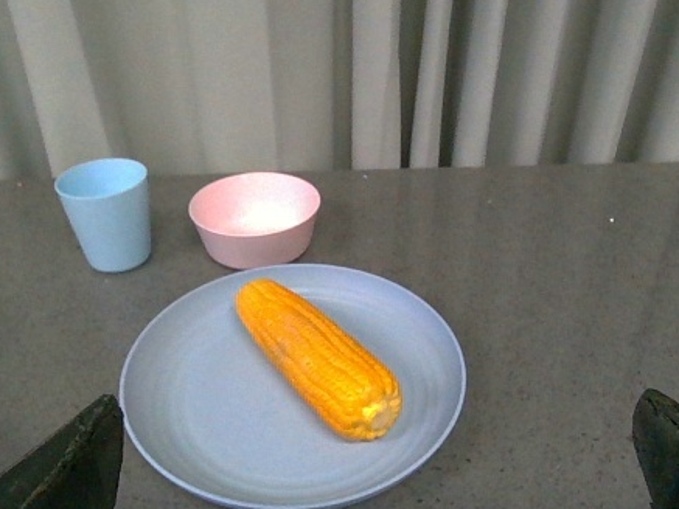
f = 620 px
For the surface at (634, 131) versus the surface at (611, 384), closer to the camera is the surface at (611, 384).
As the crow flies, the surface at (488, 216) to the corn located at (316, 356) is 324 mm.
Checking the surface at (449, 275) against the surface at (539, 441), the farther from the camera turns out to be the surface at (449, 275).
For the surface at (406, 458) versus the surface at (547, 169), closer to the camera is the surface at (406, 458).
